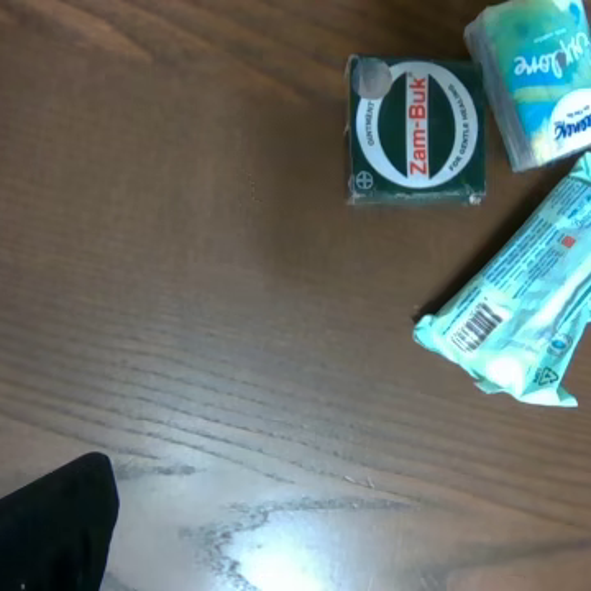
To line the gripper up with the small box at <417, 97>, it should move 1 inch to the right and 2 inches up.
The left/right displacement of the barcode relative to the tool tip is 2 inches to the right.
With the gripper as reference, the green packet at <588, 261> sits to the right.
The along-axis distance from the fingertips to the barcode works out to 6 inches.
